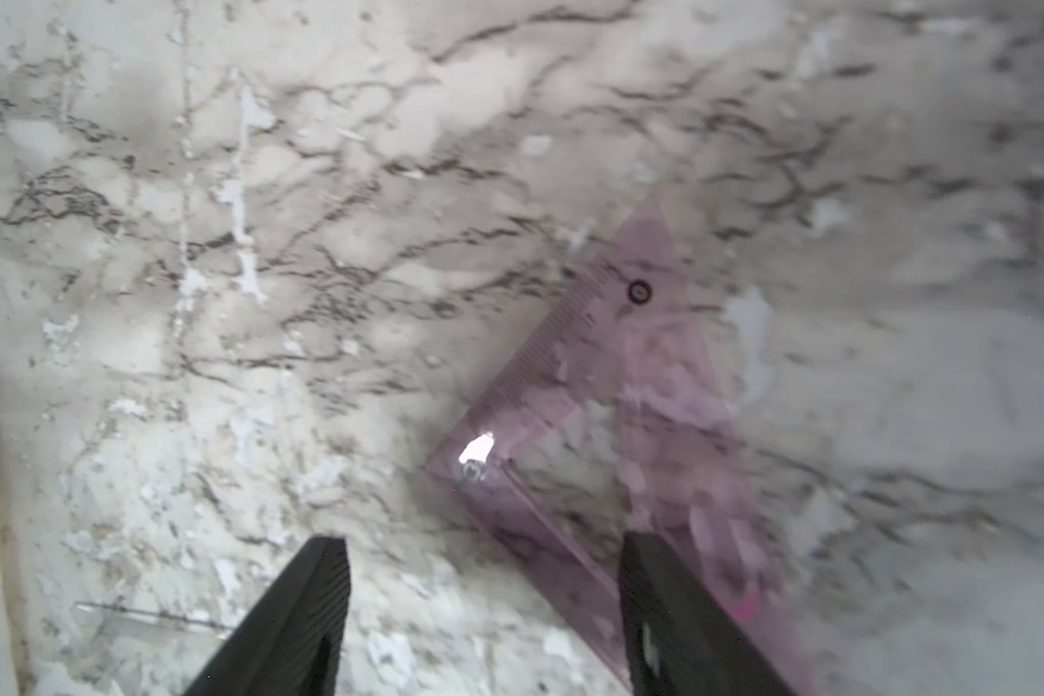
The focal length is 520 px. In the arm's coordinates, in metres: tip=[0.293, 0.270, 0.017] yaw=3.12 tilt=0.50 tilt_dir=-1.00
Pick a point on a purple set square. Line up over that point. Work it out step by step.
Purple set square: at (651, 376)
Going straight down, the gripper lands at: (490, 537)
Offset right in the image ≈ 0.029 m
Offset up in the image ≈ 0.034 m
Image right, in the arm's axes = (cos(yaw), sin(yaw)) = (cos(3.12), sin(3.12)) = (-1.000, 0.022)
Image up, in the arm's axes = (-sin(yaw), cos(yaw)) = (-0.022, -1.000)
Move = offset right × image right + offset up × image up = 0.029 × (-1.000, 0.022) + 0.034 × (-0.022, -1.000) = (-0.030, -0.033) m
New position = tip + move = (0.293, 0.270) + (-0.030, -0.033) = (0.263, 0.237) m
Distance to move = √((-0.030)² + (-0.033)²) = 0.045 m
Already lined up (within 0.02 m)? 0.045 ≥ 0.02, so no
